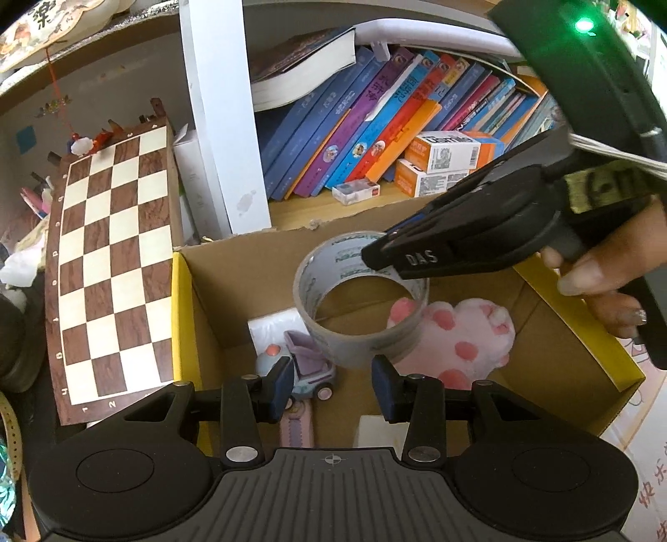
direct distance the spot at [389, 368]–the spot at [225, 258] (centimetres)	14.5
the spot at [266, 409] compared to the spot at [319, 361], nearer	spot at [266, 409]
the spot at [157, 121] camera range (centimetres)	26.0
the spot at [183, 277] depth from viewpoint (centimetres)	18.4
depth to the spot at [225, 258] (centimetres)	21.0
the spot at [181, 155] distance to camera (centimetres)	28.2
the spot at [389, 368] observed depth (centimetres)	11.8
